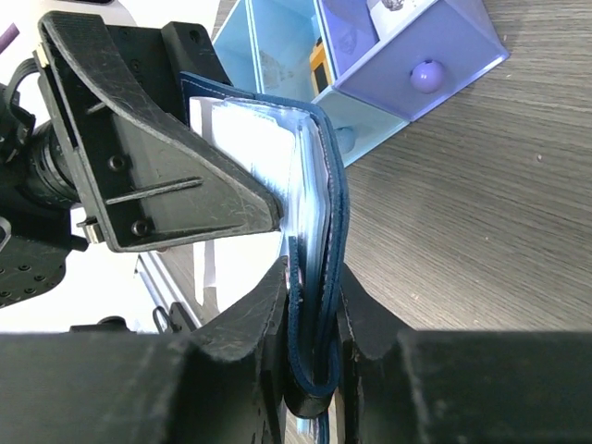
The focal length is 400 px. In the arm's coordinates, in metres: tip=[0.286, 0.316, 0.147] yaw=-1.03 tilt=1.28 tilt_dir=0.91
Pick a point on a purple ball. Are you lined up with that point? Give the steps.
Purple ball: pixel (428, 71)
Going straight down, the gripper lands at: (488, 285)
Offset right in the image: about 0.000 m
Offset up in the image: about 0.119 m
Image right, in the arm's axes = (cos(yaw), sin(yaw)) = (cos(-1.03), sin(-1.03)) = (0.515, -0.857)
Image up, in the arm's axes = (-sin(yaw), cos(yaw)) = (0.857, 0.515)
Move = offset right * image right + offset up * image up = 0.000 * (0.515, -0.857) + 0.119 * (0.857, 0.515) = (0.102, 0.061) m
New position = tip + move = (0.286, 0.316) + (0.102, 0.061) = (0.388, 0.377) m
Length of the move = sqrt(0.102^2 + 0.061^2) = 0.119 m
Lined up (within 0.02 m)? 0.119 >= 0.02, so no
